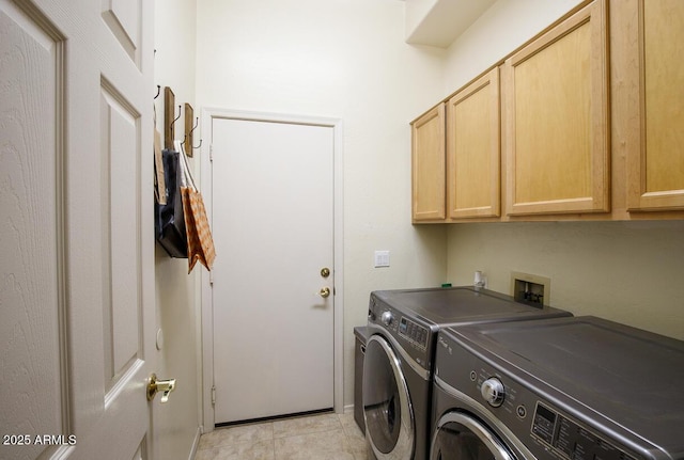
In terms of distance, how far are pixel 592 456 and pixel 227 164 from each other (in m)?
2.05

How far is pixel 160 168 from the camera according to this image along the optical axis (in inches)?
38.7

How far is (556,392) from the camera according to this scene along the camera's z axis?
27.1 inches

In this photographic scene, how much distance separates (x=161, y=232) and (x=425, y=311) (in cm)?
110

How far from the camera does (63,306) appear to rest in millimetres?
453

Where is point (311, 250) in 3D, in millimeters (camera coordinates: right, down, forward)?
(-215, 143, 2119)

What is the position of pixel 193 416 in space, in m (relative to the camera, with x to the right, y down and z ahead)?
(-0.89, 1.12, 1.80)

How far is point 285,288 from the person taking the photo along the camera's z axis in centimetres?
208

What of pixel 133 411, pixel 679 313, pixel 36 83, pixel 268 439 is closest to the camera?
pixel 36 83

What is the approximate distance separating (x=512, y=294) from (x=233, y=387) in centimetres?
187

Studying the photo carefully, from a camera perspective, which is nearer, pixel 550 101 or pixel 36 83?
pixel 36 83

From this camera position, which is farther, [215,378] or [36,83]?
[215,378]

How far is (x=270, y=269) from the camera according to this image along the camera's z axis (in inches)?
80.9

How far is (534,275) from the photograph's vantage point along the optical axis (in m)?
1.62

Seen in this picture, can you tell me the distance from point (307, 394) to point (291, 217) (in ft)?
4.12

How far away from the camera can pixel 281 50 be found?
2059mm

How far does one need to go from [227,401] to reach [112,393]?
1645mm

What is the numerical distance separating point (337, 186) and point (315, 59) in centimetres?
91

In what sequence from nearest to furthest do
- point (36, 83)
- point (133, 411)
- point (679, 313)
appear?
point (36, 83)
point (133, 411)
point (679, 313)

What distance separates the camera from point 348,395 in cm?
218

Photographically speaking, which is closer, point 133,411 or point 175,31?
point 133,411

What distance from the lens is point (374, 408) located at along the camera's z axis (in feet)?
5.13

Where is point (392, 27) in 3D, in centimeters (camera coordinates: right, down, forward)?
(38, -152, 225)
